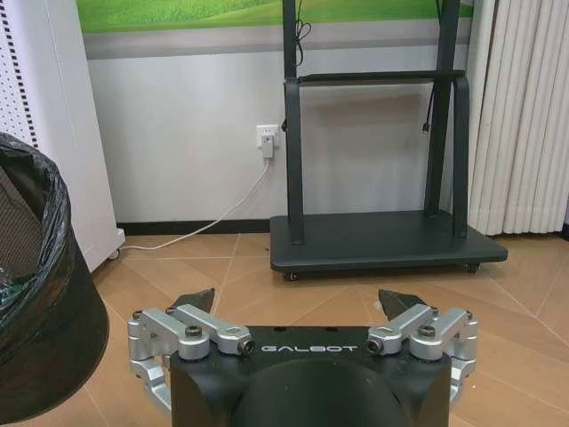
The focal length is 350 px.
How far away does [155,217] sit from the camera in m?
1.46

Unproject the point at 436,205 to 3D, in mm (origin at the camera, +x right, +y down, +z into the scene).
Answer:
(588, -41, 1300)

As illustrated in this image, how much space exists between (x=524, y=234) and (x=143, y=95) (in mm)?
1561

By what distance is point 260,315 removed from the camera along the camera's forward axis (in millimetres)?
901

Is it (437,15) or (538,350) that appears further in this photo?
(437,15)

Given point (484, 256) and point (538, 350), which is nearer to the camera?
point (538, 350)

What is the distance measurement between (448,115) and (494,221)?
0.42m

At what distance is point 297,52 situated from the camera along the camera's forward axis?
125.1 centimetres

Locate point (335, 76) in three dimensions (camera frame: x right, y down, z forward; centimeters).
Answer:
(15.7, -39.2, 97.8)

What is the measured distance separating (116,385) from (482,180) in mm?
1264

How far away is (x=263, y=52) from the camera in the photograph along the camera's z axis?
125.5 centimetres

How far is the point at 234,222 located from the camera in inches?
57.23

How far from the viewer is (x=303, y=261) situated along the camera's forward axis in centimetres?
99.5

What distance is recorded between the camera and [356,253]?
1033 mm

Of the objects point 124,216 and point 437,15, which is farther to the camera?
point 124,216

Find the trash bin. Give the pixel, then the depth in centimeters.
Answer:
[40, 311], 26.1 centimeters

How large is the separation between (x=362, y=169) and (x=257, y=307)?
2.390 feet

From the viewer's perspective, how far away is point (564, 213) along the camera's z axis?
1258mm
